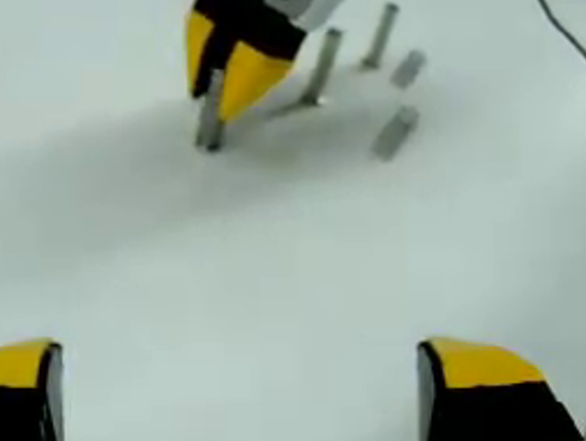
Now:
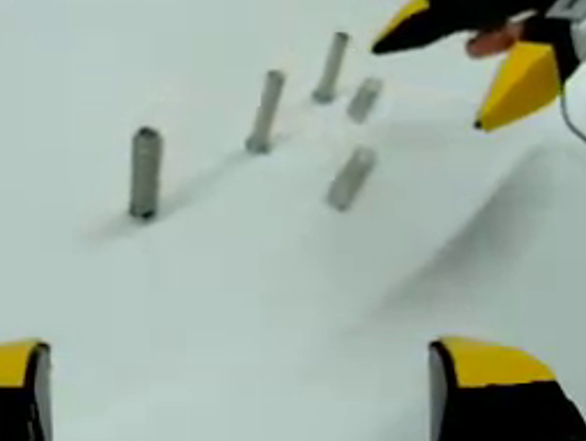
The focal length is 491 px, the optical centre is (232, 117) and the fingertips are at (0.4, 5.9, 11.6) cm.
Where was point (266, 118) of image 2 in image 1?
[319, 77]
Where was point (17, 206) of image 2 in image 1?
[74, 144]
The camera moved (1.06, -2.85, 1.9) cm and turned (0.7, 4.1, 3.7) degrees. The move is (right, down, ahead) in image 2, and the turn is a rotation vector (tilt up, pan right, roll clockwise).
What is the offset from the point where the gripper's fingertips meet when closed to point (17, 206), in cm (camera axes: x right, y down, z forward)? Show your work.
In image 1: (74, 144)
Lens distortion: too large to triangulate
Depth by eye ≈ 25.0 cm
Right of the camera ≈ -11.9 cm
Down from the camera ≈ 4.9 cm
Offset = (right, down, depth) - fingertips = (-11.9, 4.9, 25.0) - (0.4, 5.9, 11.6) = (-12.3, -1.0, 13.4) cm
Between the fingers? no
